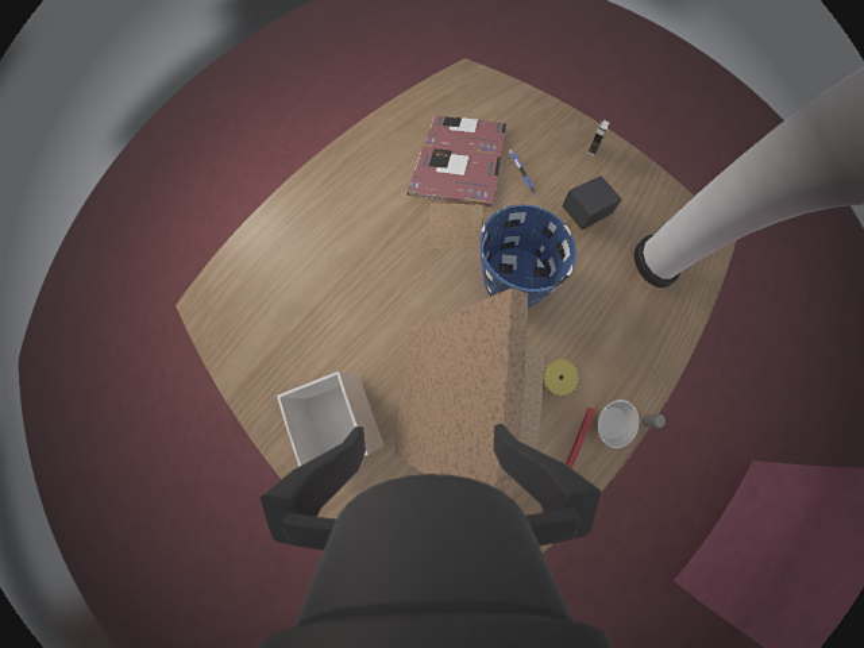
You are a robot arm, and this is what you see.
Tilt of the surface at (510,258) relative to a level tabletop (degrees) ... 0 degrees
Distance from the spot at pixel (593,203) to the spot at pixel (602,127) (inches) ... 7 in
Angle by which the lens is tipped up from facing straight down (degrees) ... 15 degrees
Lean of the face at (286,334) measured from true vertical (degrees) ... 90 degrees
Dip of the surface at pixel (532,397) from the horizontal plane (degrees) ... 0 degrees
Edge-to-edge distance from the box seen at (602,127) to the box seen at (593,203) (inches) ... 4 in
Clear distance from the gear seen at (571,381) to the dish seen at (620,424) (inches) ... 2 in
